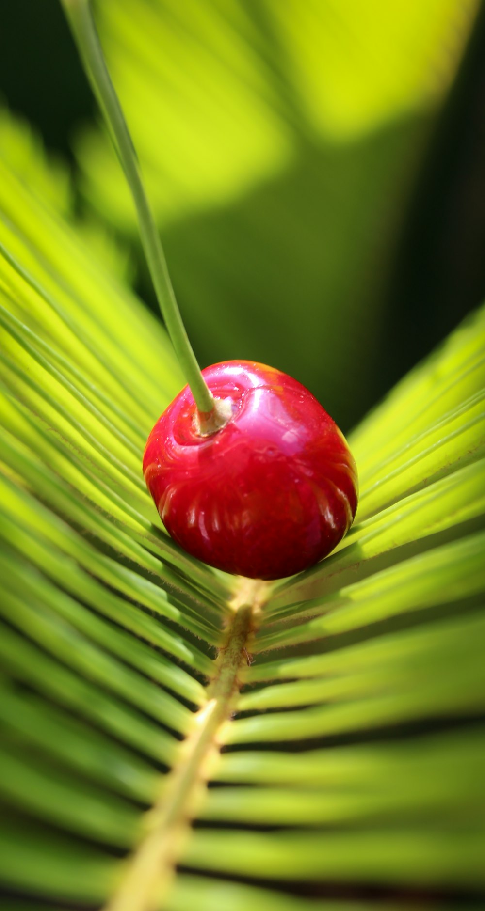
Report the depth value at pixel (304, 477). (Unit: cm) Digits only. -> 11.3
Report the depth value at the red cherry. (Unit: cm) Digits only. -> 11.2
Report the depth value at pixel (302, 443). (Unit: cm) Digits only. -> 11.4
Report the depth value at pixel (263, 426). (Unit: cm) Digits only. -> 11.3
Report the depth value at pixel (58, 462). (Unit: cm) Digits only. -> 11.6
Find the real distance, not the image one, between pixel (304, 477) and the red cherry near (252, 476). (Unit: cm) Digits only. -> 0.6
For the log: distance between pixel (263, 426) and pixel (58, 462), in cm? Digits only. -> 2.2
